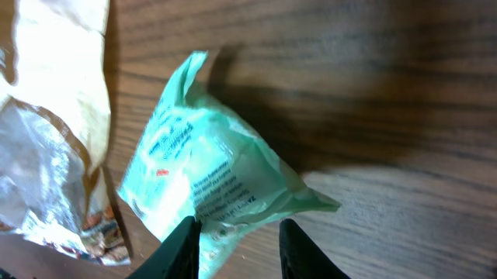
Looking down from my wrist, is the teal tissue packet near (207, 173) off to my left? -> yes
